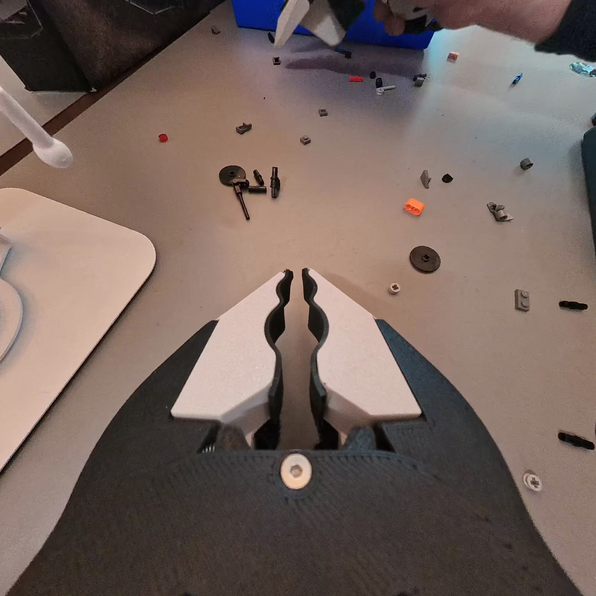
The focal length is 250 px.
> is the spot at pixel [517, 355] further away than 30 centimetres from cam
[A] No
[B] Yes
A
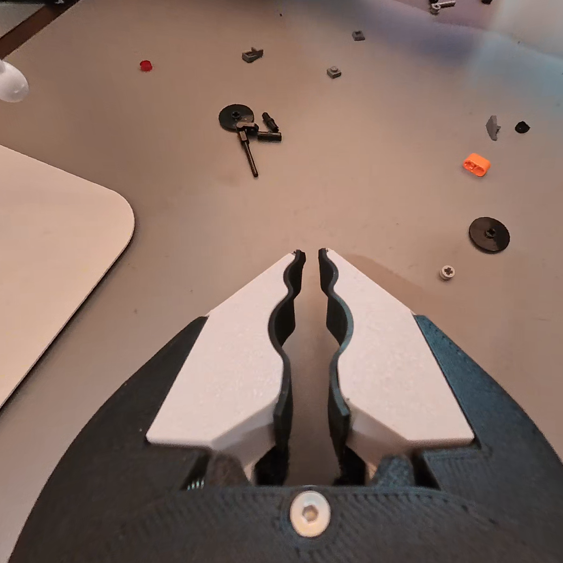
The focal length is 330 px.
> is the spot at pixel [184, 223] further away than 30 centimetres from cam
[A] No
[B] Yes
A
